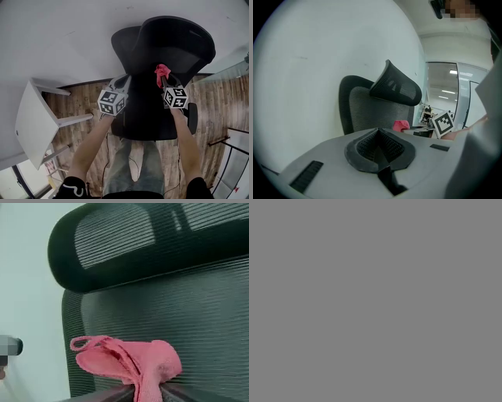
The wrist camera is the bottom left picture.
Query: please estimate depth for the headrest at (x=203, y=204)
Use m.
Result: 0.111 m
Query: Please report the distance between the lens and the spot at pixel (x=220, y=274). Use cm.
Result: 12.9 cm
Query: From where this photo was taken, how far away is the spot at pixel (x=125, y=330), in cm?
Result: 20.9 cm
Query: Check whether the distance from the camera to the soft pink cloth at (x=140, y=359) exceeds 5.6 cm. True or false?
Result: True
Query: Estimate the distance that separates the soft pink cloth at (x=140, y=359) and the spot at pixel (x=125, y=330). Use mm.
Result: 112 mm
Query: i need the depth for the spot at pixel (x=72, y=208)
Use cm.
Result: 40.0 cm
